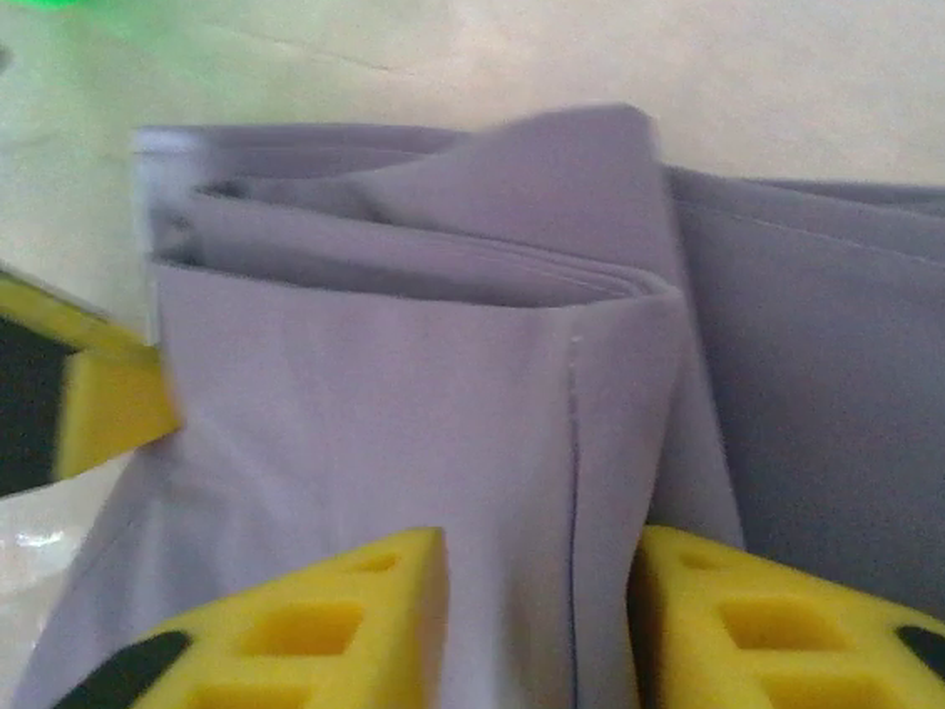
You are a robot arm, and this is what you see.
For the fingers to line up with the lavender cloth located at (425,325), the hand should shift 0.8 inches left.
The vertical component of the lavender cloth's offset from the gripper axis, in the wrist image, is 0.6 inches up.
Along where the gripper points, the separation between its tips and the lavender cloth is 1.7 inches.
